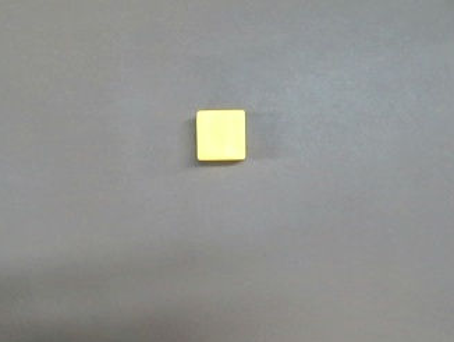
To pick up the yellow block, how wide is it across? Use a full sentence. The yellow block has a width of 5.0 cm.
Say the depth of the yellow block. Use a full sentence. The yellow block is at a depth of 55.8 cm.
